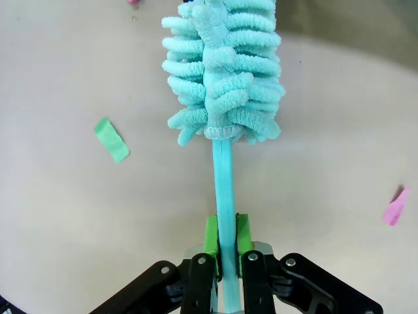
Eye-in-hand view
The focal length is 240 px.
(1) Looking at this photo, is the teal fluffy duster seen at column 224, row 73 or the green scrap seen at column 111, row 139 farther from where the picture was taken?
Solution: The green scrap
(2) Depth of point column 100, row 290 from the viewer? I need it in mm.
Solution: 225 mm
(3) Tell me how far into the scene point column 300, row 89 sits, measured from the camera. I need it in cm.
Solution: 18.6 cm
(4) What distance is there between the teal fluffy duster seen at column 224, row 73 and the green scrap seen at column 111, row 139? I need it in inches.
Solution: 5.3 in
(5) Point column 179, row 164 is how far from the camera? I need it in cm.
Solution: 20.1 cm
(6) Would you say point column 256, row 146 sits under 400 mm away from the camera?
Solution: Yes
